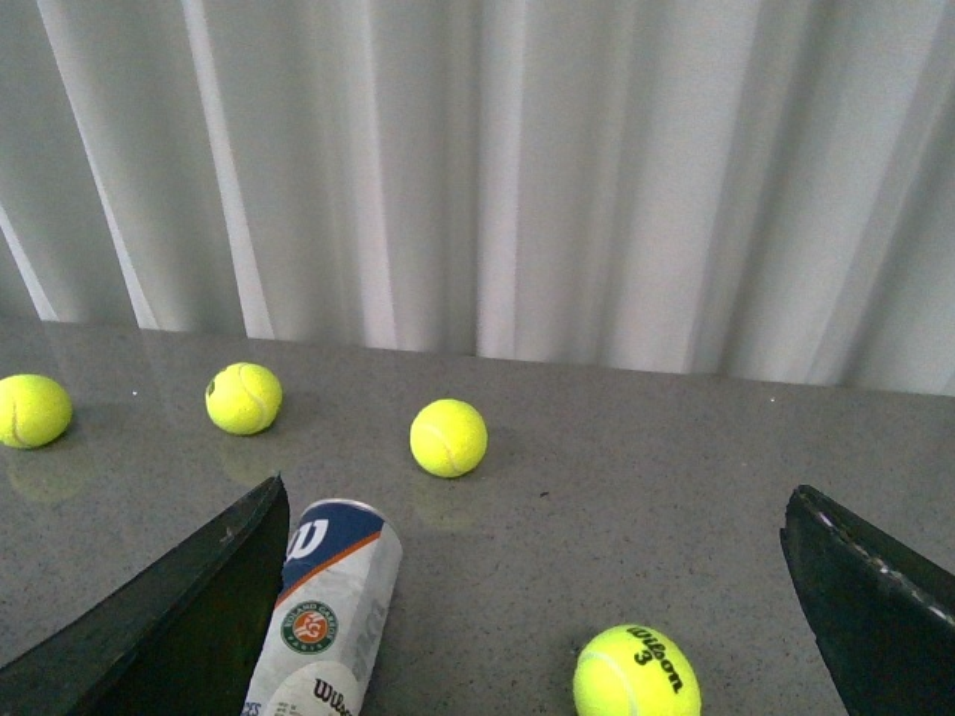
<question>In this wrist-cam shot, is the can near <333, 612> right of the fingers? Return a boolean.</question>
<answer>false</answer>
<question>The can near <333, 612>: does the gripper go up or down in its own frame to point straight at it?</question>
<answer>down</answer>
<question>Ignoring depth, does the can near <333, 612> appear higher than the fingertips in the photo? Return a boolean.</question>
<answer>false</answer>
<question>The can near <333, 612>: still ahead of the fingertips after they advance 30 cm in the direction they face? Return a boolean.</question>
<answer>false</answer>
